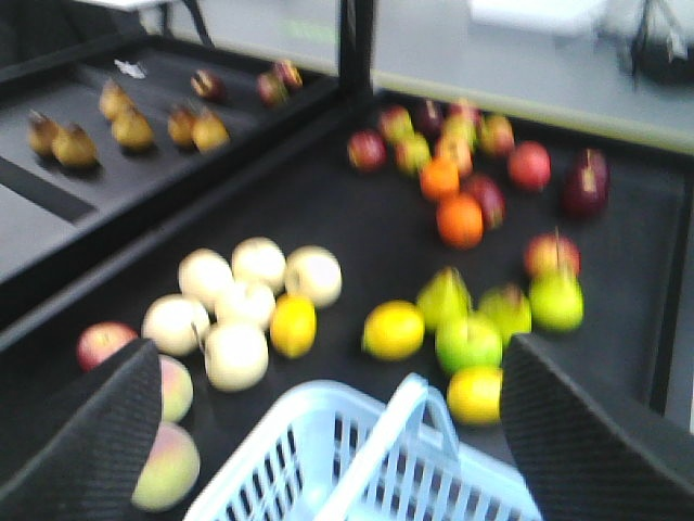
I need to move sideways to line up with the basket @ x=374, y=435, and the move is 2.9 centimetres right.
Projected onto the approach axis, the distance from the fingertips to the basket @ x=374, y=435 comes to 17.8 centimetres.
